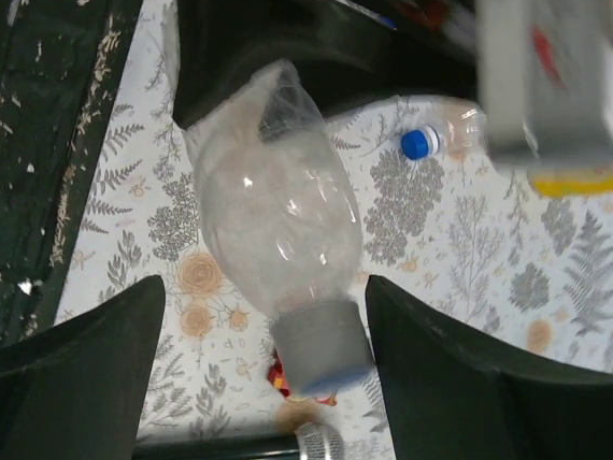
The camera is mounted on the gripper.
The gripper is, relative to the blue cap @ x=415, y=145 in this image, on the left.
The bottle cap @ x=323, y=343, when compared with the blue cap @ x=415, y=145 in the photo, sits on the left.
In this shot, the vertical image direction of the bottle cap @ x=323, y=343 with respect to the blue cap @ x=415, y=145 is down.
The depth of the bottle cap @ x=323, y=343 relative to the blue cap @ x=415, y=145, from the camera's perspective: closer.
